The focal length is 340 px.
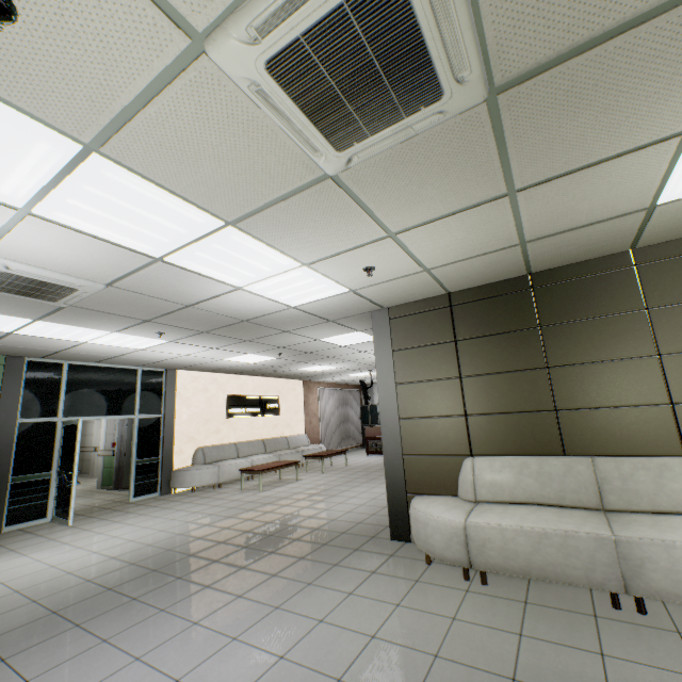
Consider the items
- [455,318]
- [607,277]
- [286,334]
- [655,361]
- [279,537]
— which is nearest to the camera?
[655,361]

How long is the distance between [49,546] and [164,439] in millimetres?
3761

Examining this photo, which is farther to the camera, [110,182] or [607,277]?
[607,277]

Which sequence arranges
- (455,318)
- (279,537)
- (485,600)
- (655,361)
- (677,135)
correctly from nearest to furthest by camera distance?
(677,135), (485,600), (655,361), (455,318), (279,537)

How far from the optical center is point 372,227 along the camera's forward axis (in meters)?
2.98

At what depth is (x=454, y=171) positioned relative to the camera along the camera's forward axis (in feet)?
7.67

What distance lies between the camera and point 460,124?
1956mm

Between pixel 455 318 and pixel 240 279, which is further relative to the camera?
pixel 455 318

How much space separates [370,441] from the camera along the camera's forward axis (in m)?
14.4

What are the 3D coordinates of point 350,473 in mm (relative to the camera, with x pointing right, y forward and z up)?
(272, 10234, -3982)

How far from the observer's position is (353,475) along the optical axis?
984cm

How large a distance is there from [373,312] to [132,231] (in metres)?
3.42

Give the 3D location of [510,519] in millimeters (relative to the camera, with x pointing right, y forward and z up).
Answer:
(1666, 3342, -1749)

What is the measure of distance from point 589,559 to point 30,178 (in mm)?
5069

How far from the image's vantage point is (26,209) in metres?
2.46

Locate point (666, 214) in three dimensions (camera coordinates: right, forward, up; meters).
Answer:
(2.95, 3.09, 1.14)

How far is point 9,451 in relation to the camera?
21.5 ft

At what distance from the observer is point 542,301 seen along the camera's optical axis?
13.7 ft

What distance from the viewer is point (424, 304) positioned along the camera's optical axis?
496cm

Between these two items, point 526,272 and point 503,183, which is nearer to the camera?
point 503,183

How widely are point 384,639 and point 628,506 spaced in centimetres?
262

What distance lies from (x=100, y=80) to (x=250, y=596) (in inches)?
165

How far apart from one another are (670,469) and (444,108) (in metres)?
3.85
